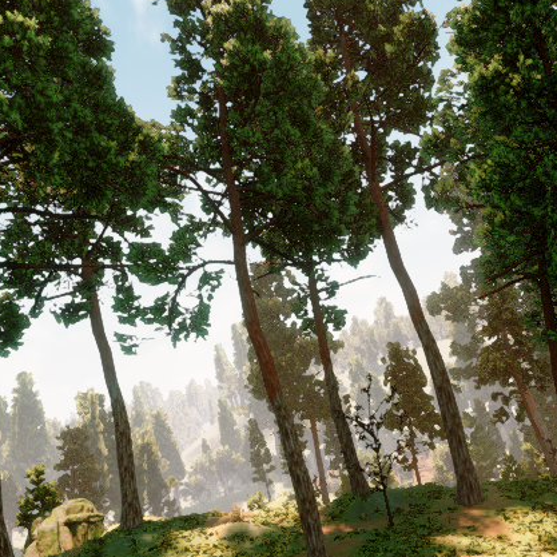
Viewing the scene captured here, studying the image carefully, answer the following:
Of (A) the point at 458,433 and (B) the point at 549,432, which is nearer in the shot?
(A) the point at 458,433

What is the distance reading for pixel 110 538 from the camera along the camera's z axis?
20.7 meters

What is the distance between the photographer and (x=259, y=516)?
23.2 meters

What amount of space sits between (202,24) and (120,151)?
755 centimetres

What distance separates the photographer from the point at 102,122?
55.4 feet

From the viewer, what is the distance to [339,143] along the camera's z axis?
91.5 feet

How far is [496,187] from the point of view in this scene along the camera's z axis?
1195 centimetres

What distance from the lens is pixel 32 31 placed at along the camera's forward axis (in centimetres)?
1313

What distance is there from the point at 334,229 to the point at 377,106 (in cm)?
1658

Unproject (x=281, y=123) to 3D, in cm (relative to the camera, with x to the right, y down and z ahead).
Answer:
(32, -723, 2128)

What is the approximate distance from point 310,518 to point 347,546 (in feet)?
13.1

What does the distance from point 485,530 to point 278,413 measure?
11812 millimetres

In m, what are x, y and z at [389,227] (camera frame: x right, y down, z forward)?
(7.13, -3.11, 26.66)

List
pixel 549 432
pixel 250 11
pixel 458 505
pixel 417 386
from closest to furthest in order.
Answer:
1. pixel 250 11
2. pixel 458 505
3. pixel 417 386
4. pixel 549 432

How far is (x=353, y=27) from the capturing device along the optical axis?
1323 inches

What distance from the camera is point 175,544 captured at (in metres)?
19.5

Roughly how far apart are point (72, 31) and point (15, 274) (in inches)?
357

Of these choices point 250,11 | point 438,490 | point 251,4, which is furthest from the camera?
point 438,490

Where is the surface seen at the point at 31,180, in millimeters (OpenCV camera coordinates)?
(-13227, -5126, 26113)

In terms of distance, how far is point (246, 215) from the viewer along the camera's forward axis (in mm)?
22693

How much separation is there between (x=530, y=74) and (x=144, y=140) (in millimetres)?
12034

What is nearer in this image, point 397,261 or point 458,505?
point 458,505

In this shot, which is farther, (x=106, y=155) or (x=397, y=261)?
(x=397, y=261)
